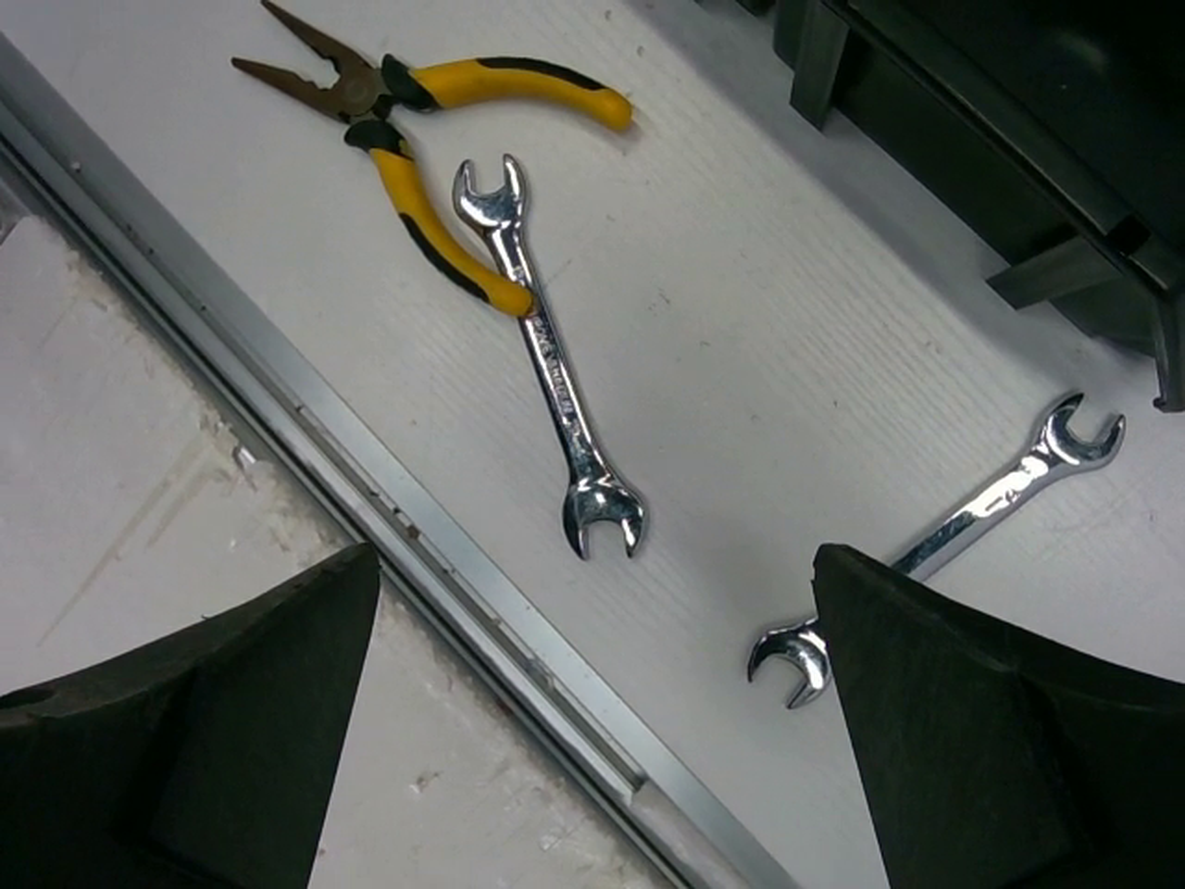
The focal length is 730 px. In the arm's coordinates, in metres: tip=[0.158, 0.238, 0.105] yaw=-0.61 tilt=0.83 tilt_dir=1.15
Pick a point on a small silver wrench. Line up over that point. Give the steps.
Small silver wrench: at (598, 495)
Spot straight below the gripper: (661, 503)
Error right in the image ≈ -0.023 m
Error up in the image ≈ 0.003 m
Image right, in the arm's axes = (cos(yaw), sin(yaw)) = (cos(-0.61), sin(-0.61)) = (0.820, -0.573)
Image up, in the arm's axes = (-sin(yaw), cos(yaw)) = (0.573, 0.820)
Move = error right × image right + error up × image up = -0.023 × (0.820, -0.573) + 0.003 × (0.573, 0.820) = (-0.017, 0.016) m
Goal = tip + move = (0.158, 0.238) + (-0.017, 0.016) = (0.141, 0.254) m
Distance to move = √((-0.017)² + 0.016²) = 0.023 m
Lined up before moving (within 0.02 m)? 0.023 ≥ 0.02, so no
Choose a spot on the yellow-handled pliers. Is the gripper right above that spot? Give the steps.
Yellow-handled pliers: at (363, 93)
Spot straight below the gripper: (661, 503)
Error right in the image ≈ -0.108 m
Error up in the image ≈ 0.153 m
Image right, in the arm's axes = (cos(yaw), sin(yaw)) = (cos(-0.61), sin(-0.61)) = (0.820, -0.573)
Image up, in the arm's axes = (-sin(yaw), cos(yaw)) = (0.573, 0.820)
Move = error right × image right + error up × image up = -0.108 × (0.820, -0.573) + 0.153 × (0.573, 0.820) = (-0.001, 0.187) m
Goal = tip + move = (0.158, 0.238) + (-0.001, 0.187) = (0.157, 0.425) m
Distance to move = √((-0.001)² + 0.187²) = 0.187 m
Lined up (within 0.02 m)? 0.187 ≥ 0.02, so no
